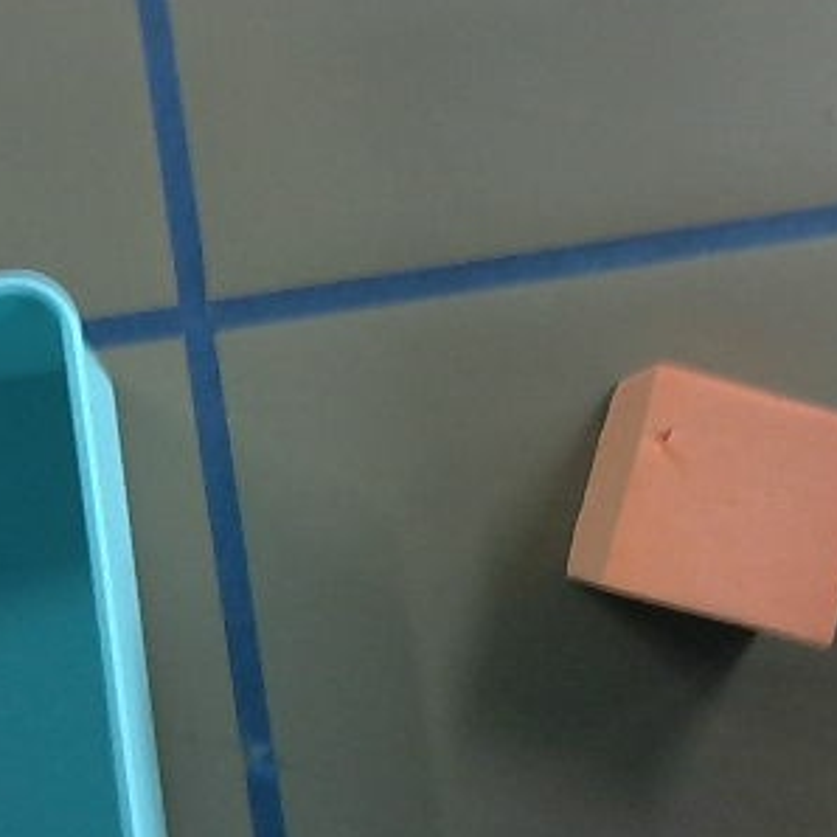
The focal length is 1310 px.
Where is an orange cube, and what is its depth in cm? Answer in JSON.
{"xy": [728, 492], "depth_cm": 34.5}
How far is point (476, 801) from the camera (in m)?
0.397
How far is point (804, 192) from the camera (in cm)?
40.9
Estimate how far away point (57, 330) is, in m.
0.344
